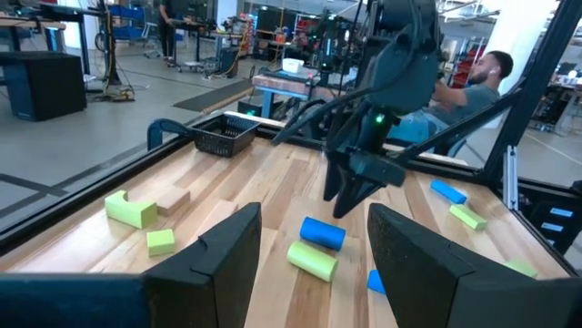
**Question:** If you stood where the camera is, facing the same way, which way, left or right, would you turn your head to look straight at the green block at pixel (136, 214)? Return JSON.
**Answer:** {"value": "left"}

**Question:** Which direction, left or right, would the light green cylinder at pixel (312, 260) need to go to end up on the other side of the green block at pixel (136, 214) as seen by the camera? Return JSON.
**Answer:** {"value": "left"}

